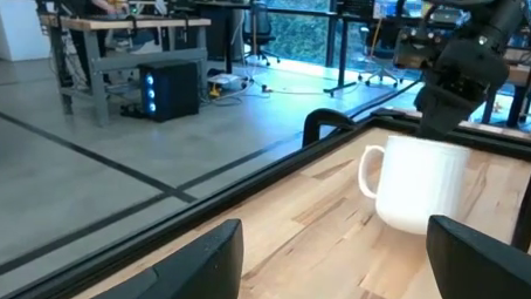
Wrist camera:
Projected onto the approach axis, the distance from the fingertips to the white mug comes to 257 mm.
Laterally, the white mug lies away from the gripper tips by 112 mm right.
